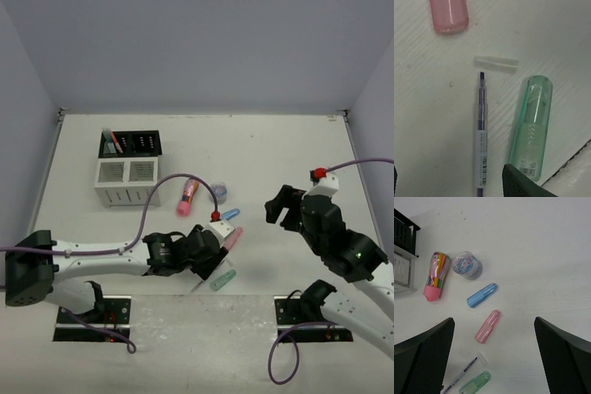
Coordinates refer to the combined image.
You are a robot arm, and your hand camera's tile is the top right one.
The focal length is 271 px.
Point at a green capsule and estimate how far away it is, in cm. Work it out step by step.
Position in the image: (531, 127)
Endpoints: (514, 124), (547, 130)
Size in the image = √((547 − 514)² + (130 − 124)²) = 34 px
Physical size ≈ 2.6 cm
Distance = focal length × physical size ÷ size in the image = 271 × 2.6 ÷ 34 = 20.7 cm
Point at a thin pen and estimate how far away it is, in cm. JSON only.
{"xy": [480, 155], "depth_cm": 22.1}
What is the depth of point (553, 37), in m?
0.209
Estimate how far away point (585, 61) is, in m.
0.213
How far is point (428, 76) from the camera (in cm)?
21.2
